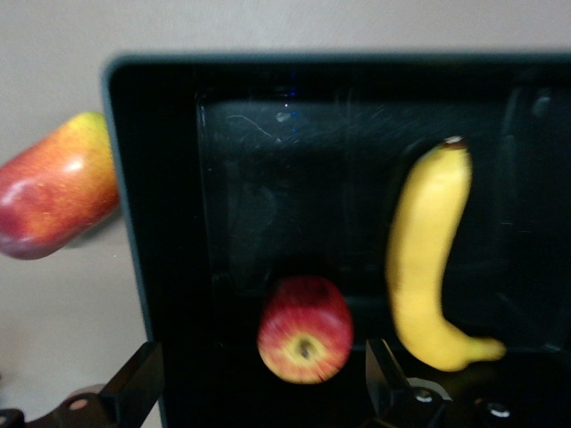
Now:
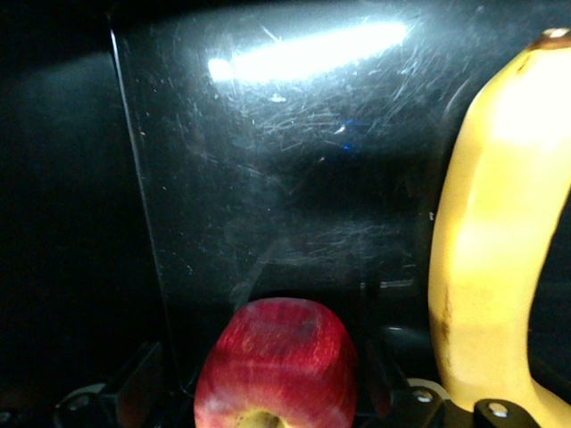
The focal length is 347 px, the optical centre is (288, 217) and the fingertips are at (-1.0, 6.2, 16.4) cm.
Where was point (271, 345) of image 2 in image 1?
[308, 300]
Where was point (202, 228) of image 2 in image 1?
[246, 231]
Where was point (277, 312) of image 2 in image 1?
[303, 283]
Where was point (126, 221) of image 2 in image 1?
[199, 227]
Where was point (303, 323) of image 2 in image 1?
[320, 288]
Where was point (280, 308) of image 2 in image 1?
[304, 281]
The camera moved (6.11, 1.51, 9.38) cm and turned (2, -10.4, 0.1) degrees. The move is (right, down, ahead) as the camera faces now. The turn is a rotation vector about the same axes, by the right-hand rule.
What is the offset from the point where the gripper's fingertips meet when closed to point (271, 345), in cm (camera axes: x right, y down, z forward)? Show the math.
In image 1: (308, 300)
Lens distortion: small
Without the rotation = (308, 300) rotated by (-2, 10.4, -0.1) degrees = (373, 315)
Parallax in x = 373 - 271 = 102 px
Pixels from centre = 373 - 288 = 85 px
Depth = (focal length · move right - pixels from centre · move ahead) / parallax = (347 · 6.11 - 85 · 9.38) / 102 = (2120.17 - 797.3) / 102 = 1322.87 / 102 = 13.0 cm
Right of the camera = (x - centre x) · depth / focal length = (271 - 288) · 13.0 / 347 = -0.6 cm
Down from the camera = (y - centre y) · depth / focal length = (345 - 217) · 13.0 / 347 = 4.8 cm
Offset = (right, down, depth) - fingertips = (-0.6, 4.8, 13.0) - (-1.0, 6.2, 16.4) = (0.4, -1.4, -3.4) cm
Would closing now pinch that exact spot? maybe
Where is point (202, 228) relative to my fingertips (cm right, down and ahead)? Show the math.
In image 1: (246, 231)
Lens distortion: small
Without the rotation = (246, 231) rotated by (-2, 10.4, -0.1) degrees = (309, 243)
Parallax in x = 309 - 202 = 107 px
Pixels from centre = 309 - 288 = 21 px
Depth = (focal length · move right - pixels from centre · move ahead) / parallax = (347 · 6.11 - 21 · 9.38) / 107 = (2120.17 - 196.98) / 107 = 1923.19 / 107 = 18.0 cm
Right of the camera = (x - centre x) · depth / focal length = (202 - 288) · 18.0 / 347 = -4.5 cm
Down from the camera = (y - centre y) · depth / focal length = (228 - 217) · 18.0 / 347 = 0.6 cm
Offset = (right, down, depth) - fingertips = (-4.5, 0.6, 18.0) - (-1.0, 6.2, 16.4) = (-3.5, -5.6, 1.6) cm
Would closing now pinch that exact spot? no
